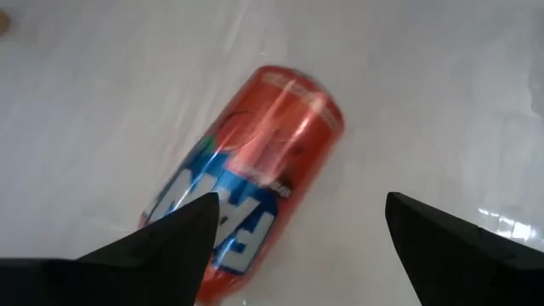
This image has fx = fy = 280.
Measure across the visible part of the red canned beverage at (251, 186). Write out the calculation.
Physical size ≈ 6.3 cm
Endpoints: (197, 144), (290, 216)
Size in the image = sqrt((290 - 197)^2 + (216 - 144)^2) = 118 px
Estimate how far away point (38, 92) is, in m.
0.206
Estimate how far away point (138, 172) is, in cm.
19.4
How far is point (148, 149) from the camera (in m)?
0.199
